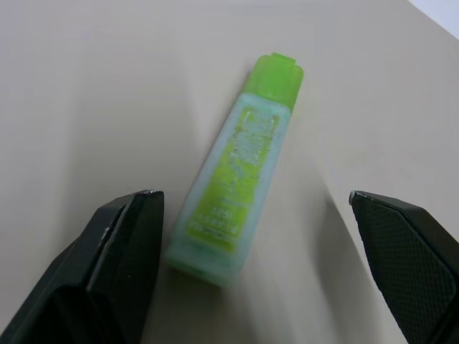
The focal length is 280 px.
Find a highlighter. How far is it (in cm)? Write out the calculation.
Position in the image: (239, 182)
Edge pixels: (208, 154), (271, 177)
Apparent size = sqrt((271 - 208)^2 + (177 - 154)^2) = 67 px
True size: about 2.5 cm
Distance from the camera = focal length * true size / apparent size = 280 * 2.5 / 67 = 10.4 cm
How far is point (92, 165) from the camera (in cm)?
10.7
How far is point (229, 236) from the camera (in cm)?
8.9
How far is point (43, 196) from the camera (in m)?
0.098
